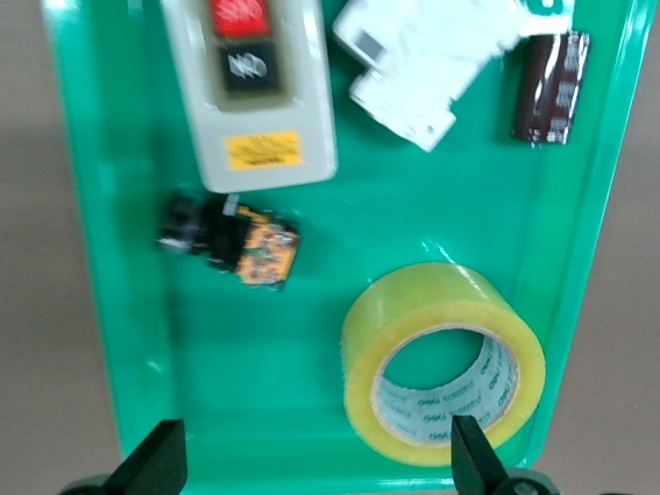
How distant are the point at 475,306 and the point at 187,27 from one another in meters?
0.179

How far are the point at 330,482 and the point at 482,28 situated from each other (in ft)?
0.900

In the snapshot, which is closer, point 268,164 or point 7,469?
point 268,164

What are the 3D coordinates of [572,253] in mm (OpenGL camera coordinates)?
(134, -3, -244)

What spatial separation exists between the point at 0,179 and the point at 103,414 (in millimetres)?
153

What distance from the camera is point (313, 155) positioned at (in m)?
0.194

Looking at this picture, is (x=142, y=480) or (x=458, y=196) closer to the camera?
(x=142, y=480)

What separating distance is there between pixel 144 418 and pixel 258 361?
7.3cm

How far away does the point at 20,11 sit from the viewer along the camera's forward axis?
0.701ft

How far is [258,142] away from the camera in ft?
0.620

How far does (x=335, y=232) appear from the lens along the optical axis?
257mm

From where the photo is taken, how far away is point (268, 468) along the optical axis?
291mm

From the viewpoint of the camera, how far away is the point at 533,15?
8.71 inches

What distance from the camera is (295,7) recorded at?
0.573 ft

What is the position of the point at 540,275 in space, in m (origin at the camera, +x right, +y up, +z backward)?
(0.127, -0.017, -0.265)

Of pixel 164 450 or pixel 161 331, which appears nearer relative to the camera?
pixel 164 450

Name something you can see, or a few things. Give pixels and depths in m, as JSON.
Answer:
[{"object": "tape", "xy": [378, 331], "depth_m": 0.230}]

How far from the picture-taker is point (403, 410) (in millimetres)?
278
